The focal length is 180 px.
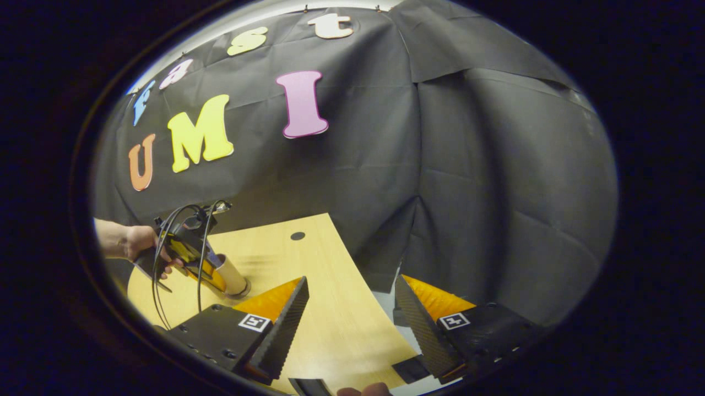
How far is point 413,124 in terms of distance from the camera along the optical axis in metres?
0.65

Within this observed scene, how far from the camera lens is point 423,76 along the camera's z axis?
50.4 cm

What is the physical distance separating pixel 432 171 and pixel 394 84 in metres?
0.46

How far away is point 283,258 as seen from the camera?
0.47 meters

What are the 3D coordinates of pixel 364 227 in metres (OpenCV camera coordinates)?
(0.051, 0.128, 0.809)

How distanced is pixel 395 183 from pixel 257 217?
24.08 inches

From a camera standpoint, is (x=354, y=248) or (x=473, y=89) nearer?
(x=473, y=89)

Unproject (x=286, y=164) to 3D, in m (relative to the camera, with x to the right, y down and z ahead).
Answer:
(-0.252, -0.167, 0.624)

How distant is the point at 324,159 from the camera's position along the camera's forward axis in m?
0.65

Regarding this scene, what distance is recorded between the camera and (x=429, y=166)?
0.65m

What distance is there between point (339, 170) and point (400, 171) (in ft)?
0.86

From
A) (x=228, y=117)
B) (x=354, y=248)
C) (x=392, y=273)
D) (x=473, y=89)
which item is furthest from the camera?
(x=392, y=273)

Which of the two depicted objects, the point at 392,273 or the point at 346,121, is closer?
the point at 346,121

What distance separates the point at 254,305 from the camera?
8.3cm

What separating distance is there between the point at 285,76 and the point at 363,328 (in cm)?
88.4

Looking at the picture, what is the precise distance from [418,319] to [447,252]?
66.2cm

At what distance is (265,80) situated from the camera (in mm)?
466

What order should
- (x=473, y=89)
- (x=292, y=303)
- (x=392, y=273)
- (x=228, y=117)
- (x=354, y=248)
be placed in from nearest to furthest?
(x=292, y=303)
(x=473, y=89)
(x=228, y=117)
(x=354, y=248)
(x=392, y=273)

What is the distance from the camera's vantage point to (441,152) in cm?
58.0

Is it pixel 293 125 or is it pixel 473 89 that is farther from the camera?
pixel 293 125

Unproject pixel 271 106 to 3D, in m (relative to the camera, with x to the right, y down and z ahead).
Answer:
(-0.306, -0.409, 0.517)

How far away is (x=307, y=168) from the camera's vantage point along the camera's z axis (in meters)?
0.65

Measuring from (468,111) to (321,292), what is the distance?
72.8cm
